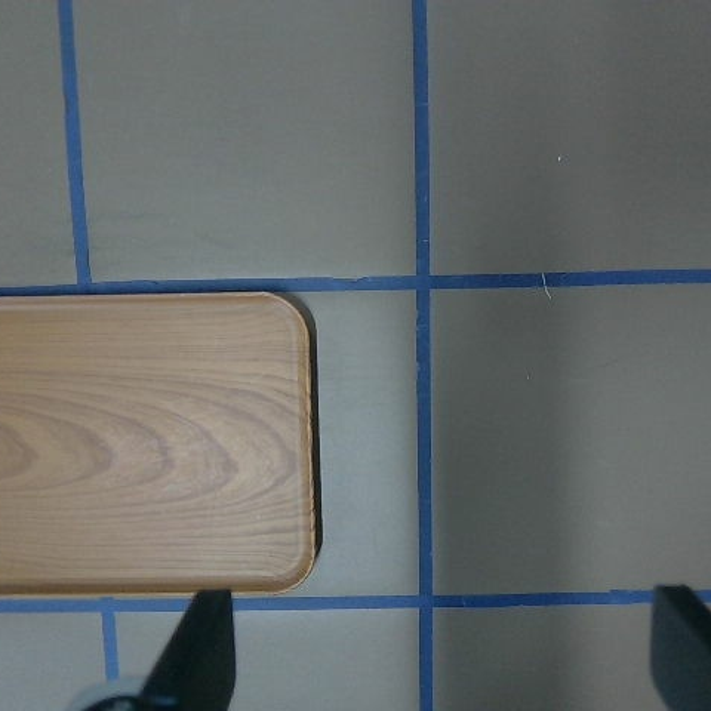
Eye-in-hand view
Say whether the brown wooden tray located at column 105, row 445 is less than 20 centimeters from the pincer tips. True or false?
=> False.
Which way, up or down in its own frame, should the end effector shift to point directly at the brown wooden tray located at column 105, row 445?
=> Down.
